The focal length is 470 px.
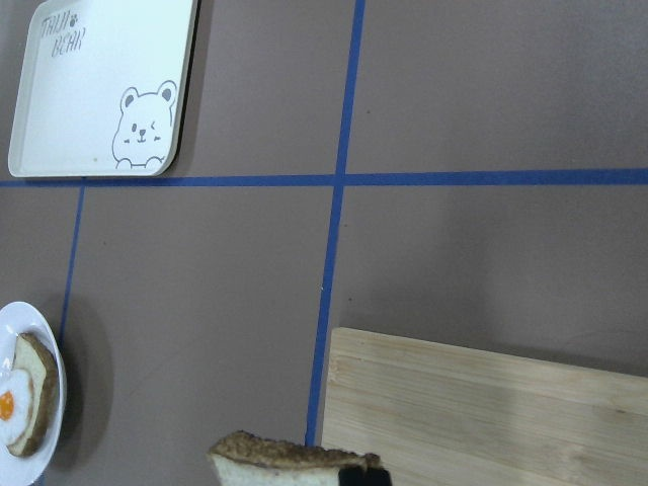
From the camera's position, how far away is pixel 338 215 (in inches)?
15.62

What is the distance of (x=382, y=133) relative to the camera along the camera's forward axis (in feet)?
1.257

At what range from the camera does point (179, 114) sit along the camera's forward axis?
20.34 inches

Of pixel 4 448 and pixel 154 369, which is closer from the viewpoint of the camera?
pixel 154 369

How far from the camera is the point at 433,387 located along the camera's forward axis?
320 millimetres

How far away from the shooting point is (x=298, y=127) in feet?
1.414

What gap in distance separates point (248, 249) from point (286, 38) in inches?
8.10

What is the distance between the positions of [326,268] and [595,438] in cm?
22.1

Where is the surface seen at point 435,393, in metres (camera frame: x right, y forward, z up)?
(0.075, 0.319, -0.104)

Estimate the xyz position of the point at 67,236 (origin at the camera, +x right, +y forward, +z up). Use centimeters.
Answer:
(-34.2, 62.0, 0.7)

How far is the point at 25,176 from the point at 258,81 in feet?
1.411

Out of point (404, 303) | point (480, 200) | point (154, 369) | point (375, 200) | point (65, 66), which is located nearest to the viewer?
point (480, 200)

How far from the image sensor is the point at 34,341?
1.953ft

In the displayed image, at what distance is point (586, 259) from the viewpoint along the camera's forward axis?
0.966 feet

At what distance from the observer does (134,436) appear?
50.3cm

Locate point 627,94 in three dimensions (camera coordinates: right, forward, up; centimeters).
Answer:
(18.9, 29.2, 9.2)

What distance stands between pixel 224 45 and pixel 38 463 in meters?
0.531

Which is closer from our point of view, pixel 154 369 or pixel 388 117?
pixel 388 117

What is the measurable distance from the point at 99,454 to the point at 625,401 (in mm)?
526

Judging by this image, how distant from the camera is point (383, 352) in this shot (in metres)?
0.343

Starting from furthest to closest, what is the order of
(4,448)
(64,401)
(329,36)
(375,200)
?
1. (4,448)
2. (64,401)
3. (329,36)
4. (375,200)

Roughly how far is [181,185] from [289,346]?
22.1 centimetres

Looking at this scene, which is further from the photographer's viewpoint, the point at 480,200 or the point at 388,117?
the point at 388,117
